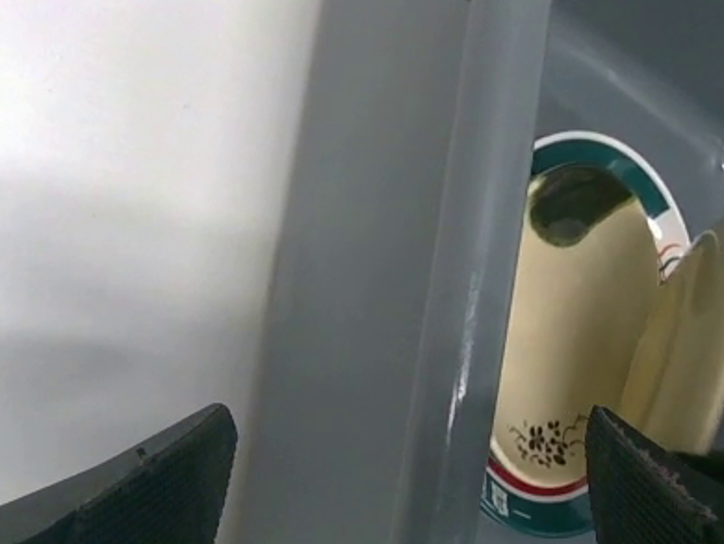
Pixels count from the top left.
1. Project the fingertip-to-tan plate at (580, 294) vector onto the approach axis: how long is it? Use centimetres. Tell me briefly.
15.9 centimeters ahead.
